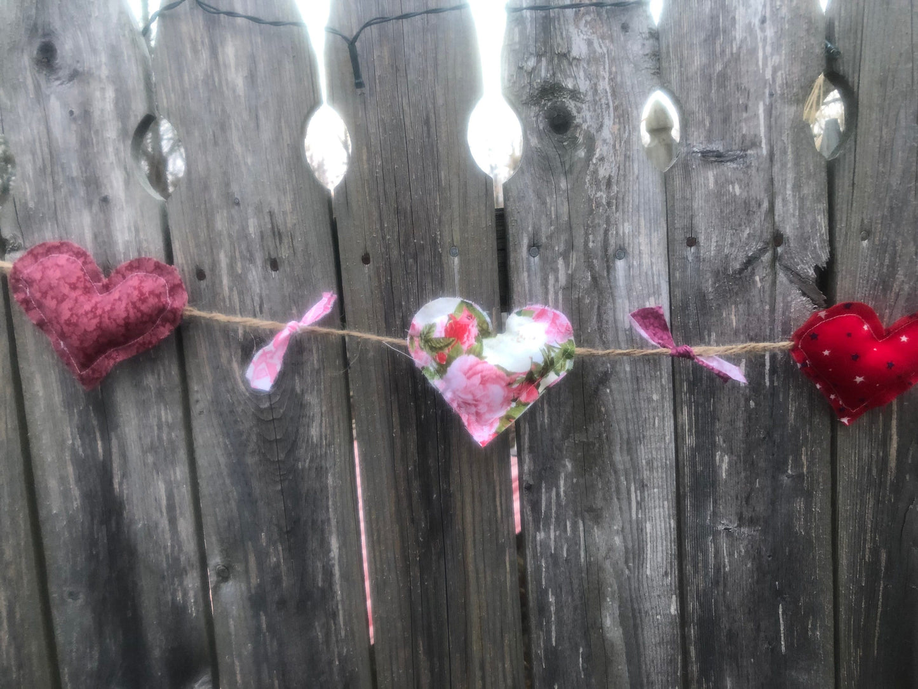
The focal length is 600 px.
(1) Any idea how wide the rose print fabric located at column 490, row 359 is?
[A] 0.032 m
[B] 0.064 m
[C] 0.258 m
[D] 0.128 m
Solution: D
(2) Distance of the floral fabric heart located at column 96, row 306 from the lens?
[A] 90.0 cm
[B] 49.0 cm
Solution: B
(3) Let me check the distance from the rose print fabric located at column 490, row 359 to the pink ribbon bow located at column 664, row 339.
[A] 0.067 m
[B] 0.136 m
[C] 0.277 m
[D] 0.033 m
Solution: B
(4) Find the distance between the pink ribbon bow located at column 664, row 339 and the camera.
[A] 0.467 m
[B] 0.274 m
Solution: A
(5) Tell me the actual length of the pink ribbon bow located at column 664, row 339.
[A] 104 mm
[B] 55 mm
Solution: A
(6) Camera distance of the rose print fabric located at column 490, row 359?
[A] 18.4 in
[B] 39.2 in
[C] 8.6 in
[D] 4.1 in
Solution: A
